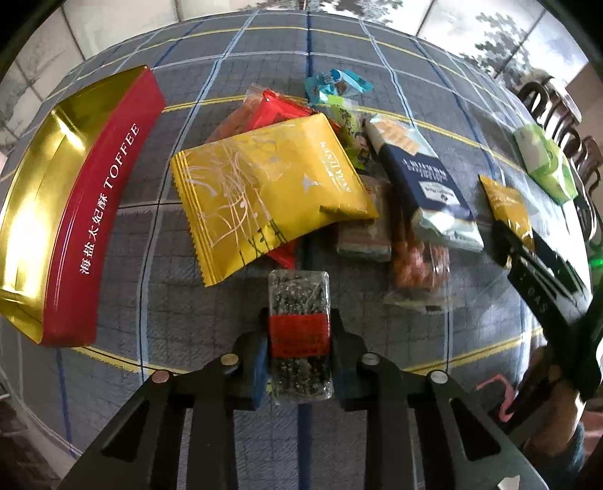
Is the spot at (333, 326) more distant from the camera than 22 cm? No
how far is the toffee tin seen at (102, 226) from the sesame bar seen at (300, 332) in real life 15.0 cm
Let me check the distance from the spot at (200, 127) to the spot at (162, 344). 16.3 cm
